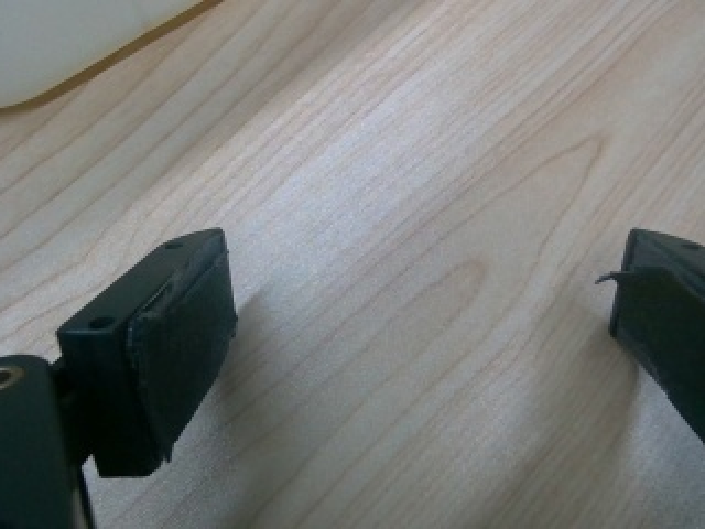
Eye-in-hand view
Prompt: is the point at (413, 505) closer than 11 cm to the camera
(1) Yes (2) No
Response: 1

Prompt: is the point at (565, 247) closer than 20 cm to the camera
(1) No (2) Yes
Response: 2

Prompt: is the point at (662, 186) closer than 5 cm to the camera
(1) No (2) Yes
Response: 1

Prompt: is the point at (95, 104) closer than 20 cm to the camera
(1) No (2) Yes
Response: 2

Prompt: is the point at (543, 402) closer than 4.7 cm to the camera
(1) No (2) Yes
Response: 1

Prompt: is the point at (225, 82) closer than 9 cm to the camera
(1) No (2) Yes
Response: 1

